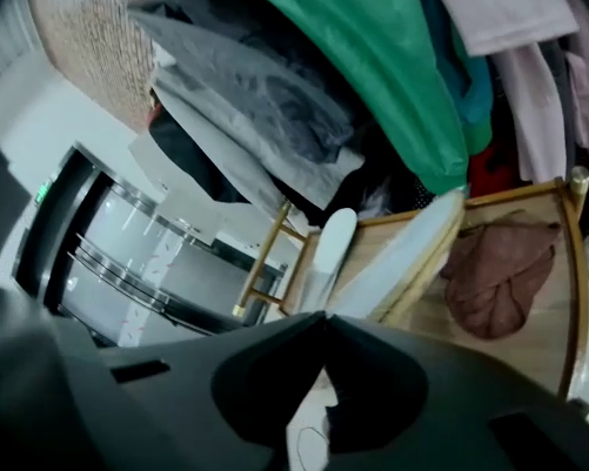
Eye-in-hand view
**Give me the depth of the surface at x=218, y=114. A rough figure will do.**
Depth: 0.40m.

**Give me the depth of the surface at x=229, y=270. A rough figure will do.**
Depth: 3.02m.

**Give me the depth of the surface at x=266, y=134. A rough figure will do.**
Depth: 0.44m.

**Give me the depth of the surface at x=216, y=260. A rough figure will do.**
Depth: 2.93m.

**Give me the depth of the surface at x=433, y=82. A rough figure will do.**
Depth: 0.12m.

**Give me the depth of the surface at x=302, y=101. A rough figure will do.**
Depth: 0.20m.

